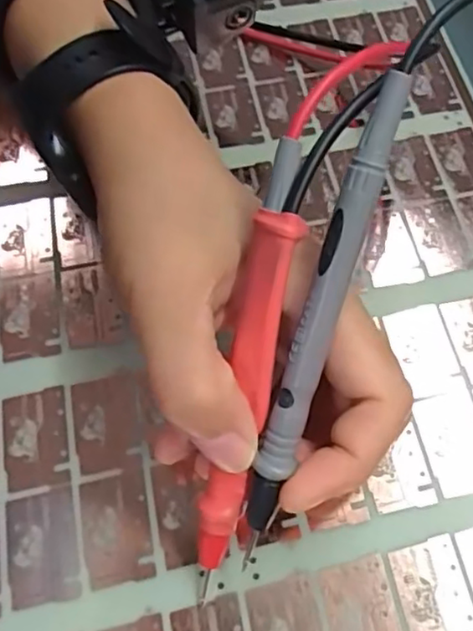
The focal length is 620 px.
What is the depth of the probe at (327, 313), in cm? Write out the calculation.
Edges: (403, 71), (244, 564)
Physical span ~ 13.8 cm
Span in the image = sqrt((403 - 244)**2 + (564 - 71)**2) = 518 px
Distance = focal length * physical span / span in the image = 620 * 13.8 / 518 = 16.5 cm
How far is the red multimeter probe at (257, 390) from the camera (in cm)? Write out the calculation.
Edges: (296, 140), (203, 603)
Physical span ~ 13.4 cm
Span in the image = sqrt((296 - 203)**2 + (603 - 140)**2) = 472 px
Distance = focal length * physical span / span in the image = 620 * 13.4 / 472 = 17.6 cm
